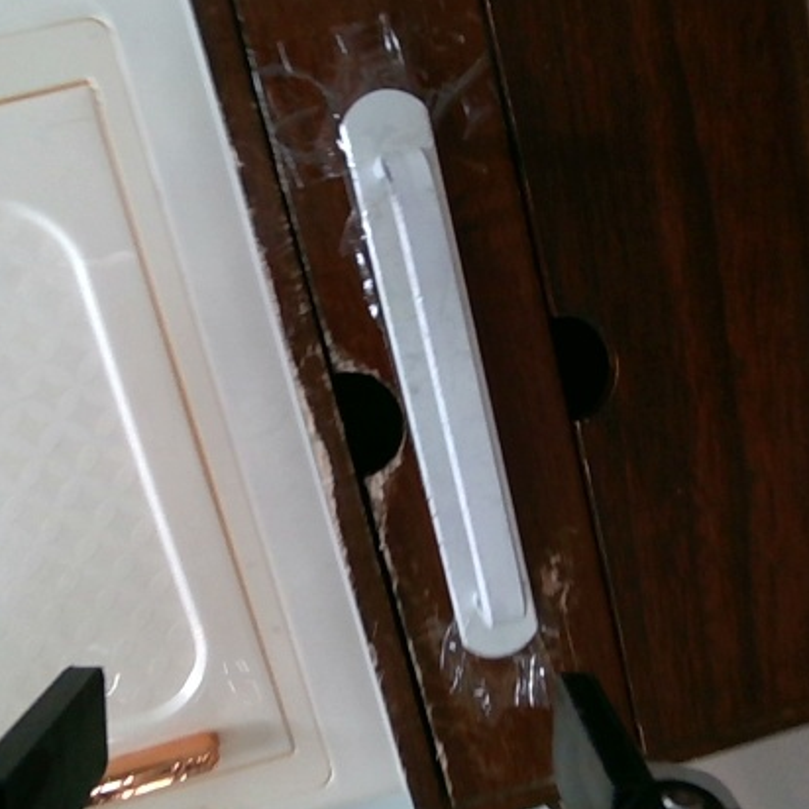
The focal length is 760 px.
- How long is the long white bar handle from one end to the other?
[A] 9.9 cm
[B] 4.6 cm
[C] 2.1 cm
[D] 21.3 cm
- [D] 21.3 cm
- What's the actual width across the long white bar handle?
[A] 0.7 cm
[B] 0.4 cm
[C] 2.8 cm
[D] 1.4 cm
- [C] 2.8 cm
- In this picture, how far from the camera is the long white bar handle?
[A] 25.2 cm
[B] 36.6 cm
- [A] 25.2 cm
